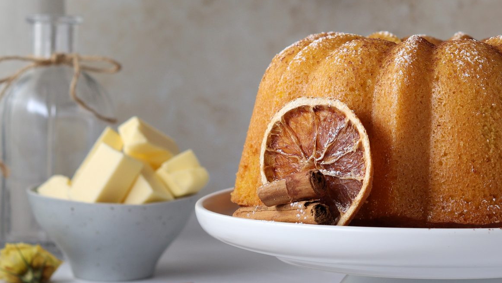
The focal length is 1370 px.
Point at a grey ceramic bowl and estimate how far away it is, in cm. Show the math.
Position in the image: (111, 234)
Endpoints: (38, 223), (177, 234)
Size in pixels = √((177 − 38)² + (234 − 223)²) = 139 px
True size ≈ 9.8 cm
Distance = focal length × true size / size in pixels = 1370 × 9.8 / 139 = 96.6 cm
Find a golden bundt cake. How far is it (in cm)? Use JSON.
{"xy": [468, 126], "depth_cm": 76.3}
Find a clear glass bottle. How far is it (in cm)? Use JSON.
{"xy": [42, 131], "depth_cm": 106.3}
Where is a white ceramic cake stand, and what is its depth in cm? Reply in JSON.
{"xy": [430, 276], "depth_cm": 73.7}
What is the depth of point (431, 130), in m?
0.770
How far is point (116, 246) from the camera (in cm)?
96.3
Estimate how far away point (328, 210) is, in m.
0.748
